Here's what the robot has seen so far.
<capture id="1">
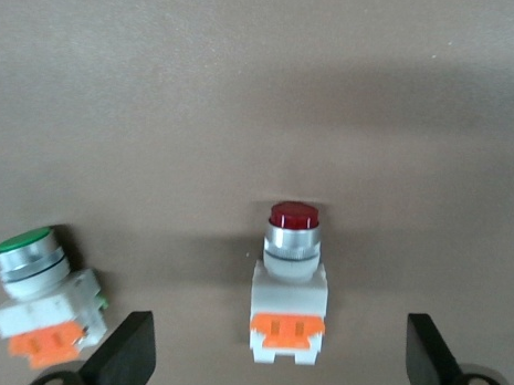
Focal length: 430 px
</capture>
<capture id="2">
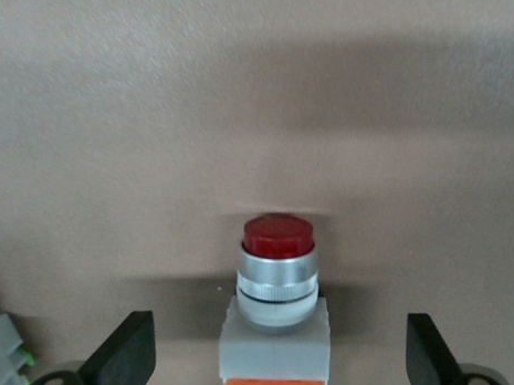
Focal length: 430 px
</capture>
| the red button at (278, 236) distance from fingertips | 5.1 cm |
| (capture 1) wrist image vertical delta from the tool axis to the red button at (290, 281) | up by 0.7 cm |
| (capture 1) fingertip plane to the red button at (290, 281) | 4.4 cm |
